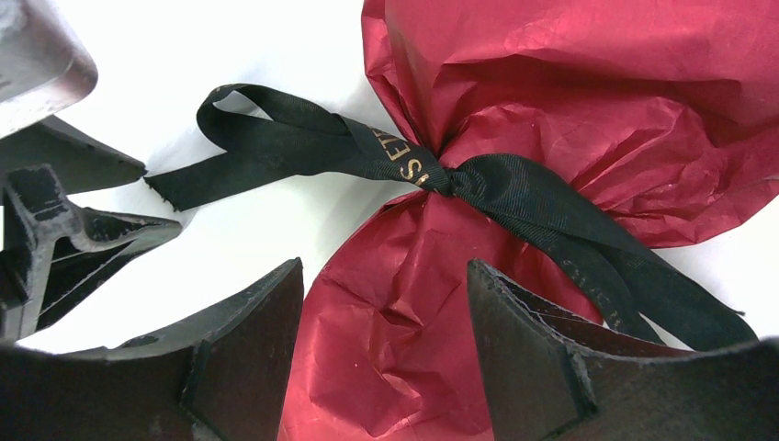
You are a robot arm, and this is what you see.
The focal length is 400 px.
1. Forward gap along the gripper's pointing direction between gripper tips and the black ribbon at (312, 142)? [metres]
Counting only the direction the gripper points, the black ribbon at (312, 142) is ahead of the jaw tips by 0.077 metres.
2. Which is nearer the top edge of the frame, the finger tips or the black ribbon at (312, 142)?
The black ribbon at (312, 142) is closer to the top edge than the finger tips.
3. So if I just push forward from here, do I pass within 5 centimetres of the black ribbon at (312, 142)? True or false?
True
